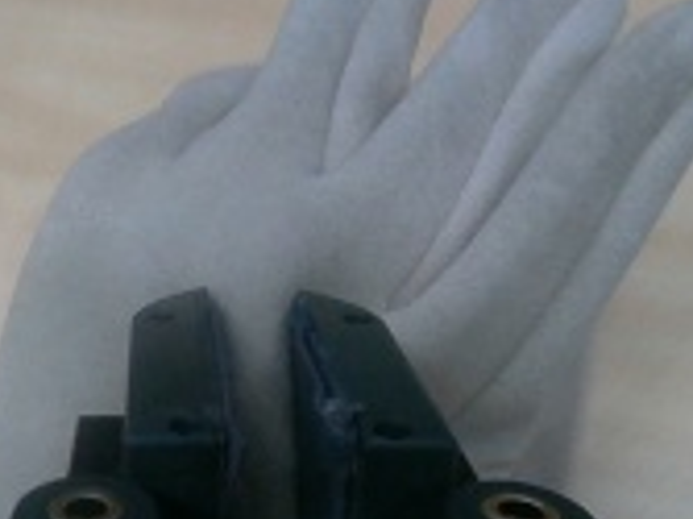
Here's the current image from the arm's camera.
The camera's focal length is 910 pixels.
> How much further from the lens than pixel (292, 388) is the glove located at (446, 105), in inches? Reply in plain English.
Looks like 1.9 in.
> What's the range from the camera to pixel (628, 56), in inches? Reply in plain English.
It's roughly 5.7 in from the lens.
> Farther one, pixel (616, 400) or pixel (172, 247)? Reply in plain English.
pixel (616, 400)
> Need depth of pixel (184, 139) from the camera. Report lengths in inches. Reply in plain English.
6.0 in or so.
